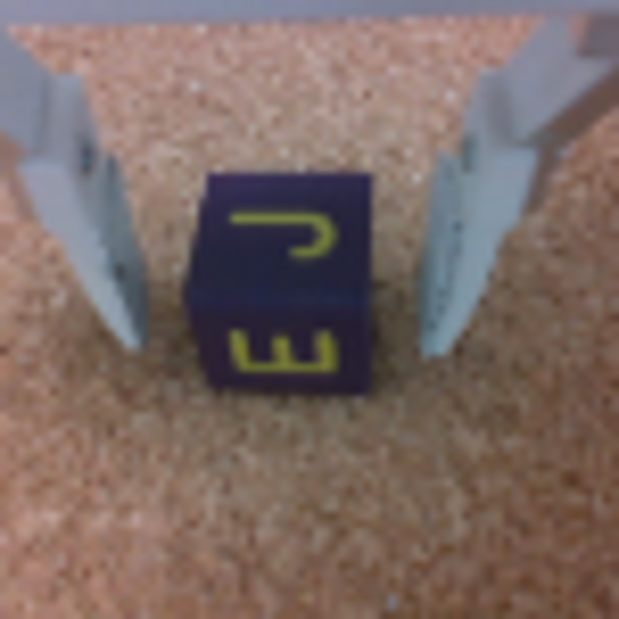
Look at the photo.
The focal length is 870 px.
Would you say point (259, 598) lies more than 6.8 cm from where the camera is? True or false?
true
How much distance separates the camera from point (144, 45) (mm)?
approximately 264 mm
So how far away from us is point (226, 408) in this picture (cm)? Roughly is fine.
approximately 19 cm
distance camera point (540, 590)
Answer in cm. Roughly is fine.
approximately 16 cm
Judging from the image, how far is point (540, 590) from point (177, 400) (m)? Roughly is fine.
approximately 0.08 m
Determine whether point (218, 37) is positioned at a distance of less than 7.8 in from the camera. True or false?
false
